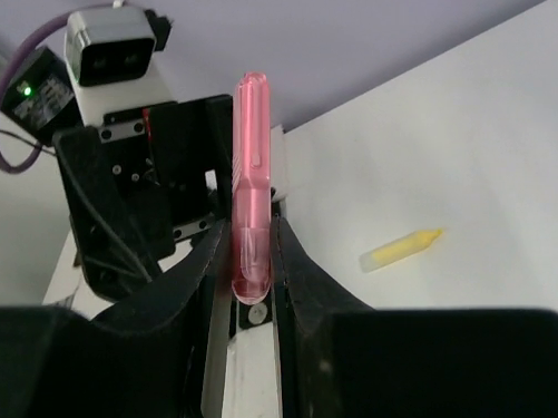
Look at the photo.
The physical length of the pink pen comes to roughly 7 cm.
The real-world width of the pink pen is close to 1 cm.
